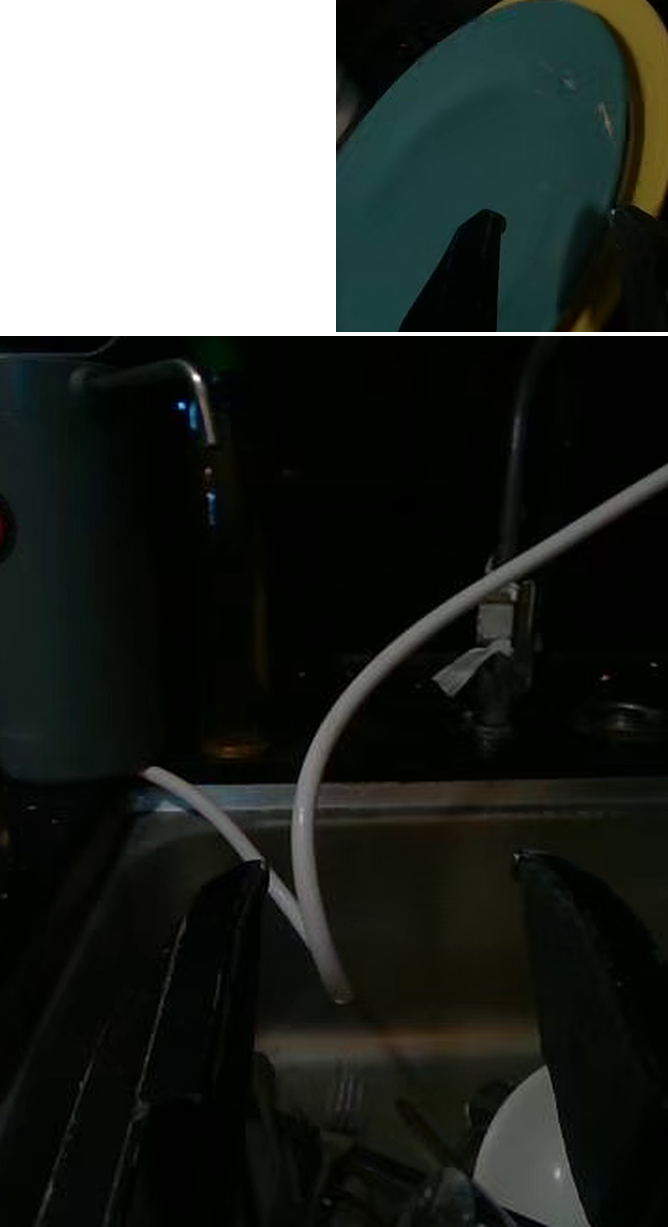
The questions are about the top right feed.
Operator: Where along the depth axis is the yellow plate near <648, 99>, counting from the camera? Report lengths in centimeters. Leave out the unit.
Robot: 14.9
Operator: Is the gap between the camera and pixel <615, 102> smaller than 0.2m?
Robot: yes
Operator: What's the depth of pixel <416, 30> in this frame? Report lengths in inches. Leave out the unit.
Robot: 16.4
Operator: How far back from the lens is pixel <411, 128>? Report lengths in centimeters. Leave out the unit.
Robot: 27.8
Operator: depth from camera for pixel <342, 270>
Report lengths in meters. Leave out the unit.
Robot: 0.255
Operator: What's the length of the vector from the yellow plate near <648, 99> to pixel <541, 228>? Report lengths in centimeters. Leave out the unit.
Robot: 5.4
